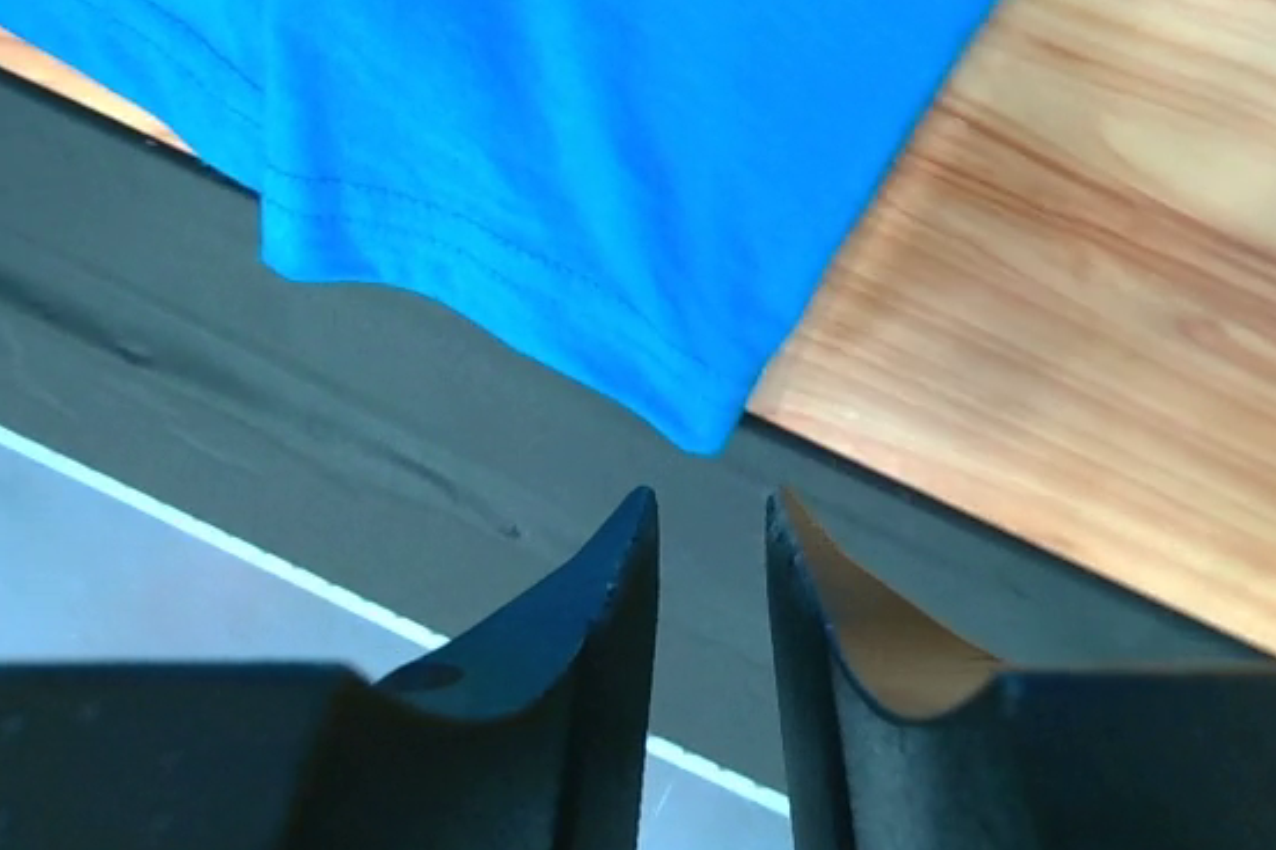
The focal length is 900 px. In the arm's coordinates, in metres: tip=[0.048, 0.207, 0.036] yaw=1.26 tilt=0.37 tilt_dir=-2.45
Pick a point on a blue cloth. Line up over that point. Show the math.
Blue cloth: at (587, 93)
Where the gripper would land: (756, 416)
Offset right in the image ≈ -0.027 m
Offset up in the image ≈ 0.060 m
Image right, in the arm's axes = (cos(yaw), sin(yaw)) = (cos(1.26), sin(1.26)) = (0.306, 0.952)
Image up, in the arm's axes = (-sin(yaw), cos(yaw)) = (-0.952, 0.306)
Move = offset right * image right + offset up * image up = -0.027 * (0.306, 0.952) + 0.060 * (-0.952, 0.306) = (-0.065, -0.007) m
Goal = tip + move = (0.048, 0.207) + (-0.065, -0.007) = (-0.017, 0.200) m
Distance to move = sqrt((-0.065)^2 + (-0.007)^2) = 0.065 m
Already lined up (within 0.02 m)? 0.065 >= 0.02, so no
